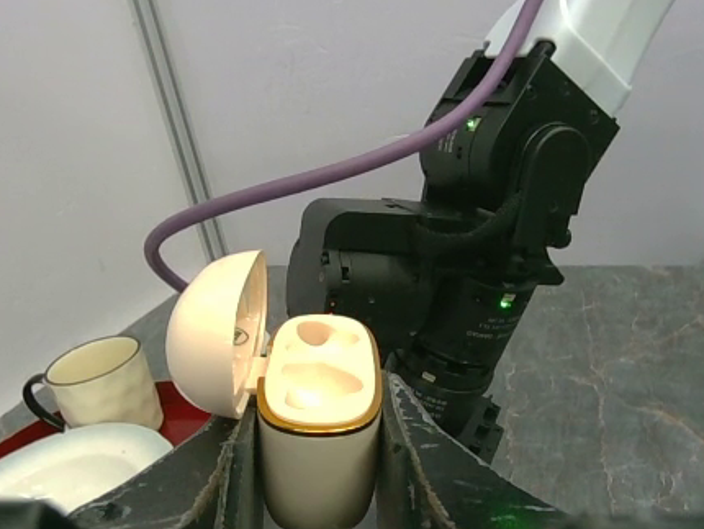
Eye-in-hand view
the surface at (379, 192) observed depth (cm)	88.9
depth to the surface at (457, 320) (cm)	31.5
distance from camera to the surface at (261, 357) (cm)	12.5
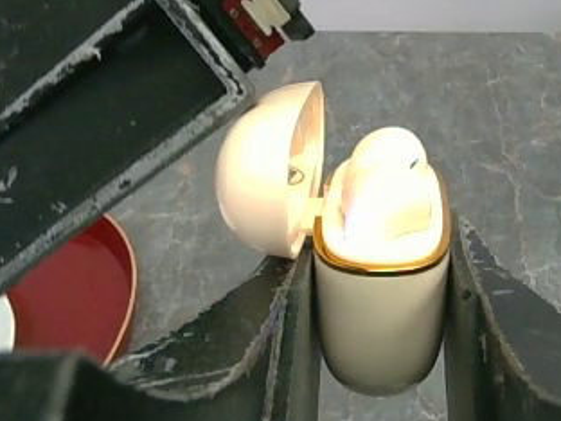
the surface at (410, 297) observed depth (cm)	10.7
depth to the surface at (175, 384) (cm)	7.1
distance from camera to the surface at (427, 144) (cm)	58.3
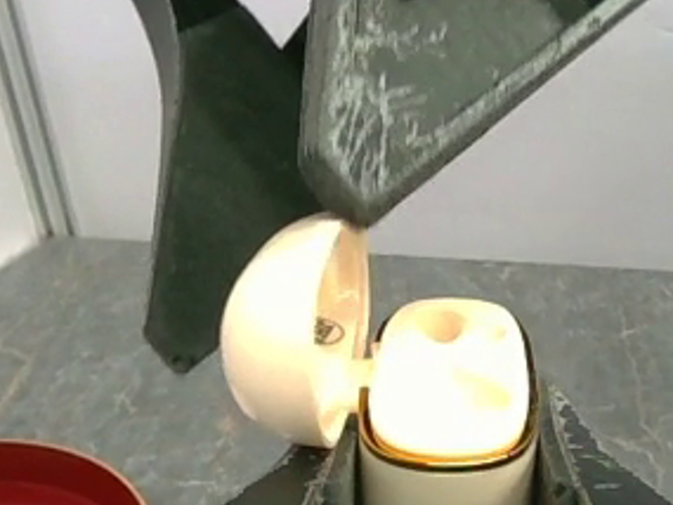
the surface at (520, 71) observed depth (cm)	14.4
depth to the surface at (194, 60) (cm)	22.5
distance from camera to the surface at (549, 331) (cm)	67.3
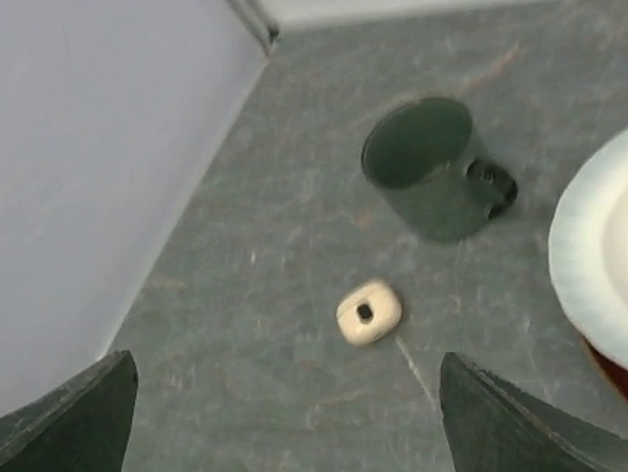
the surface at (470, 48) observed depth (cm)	62.1
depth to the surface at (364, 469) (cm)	44.0
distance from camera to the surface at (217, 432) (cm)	52.9
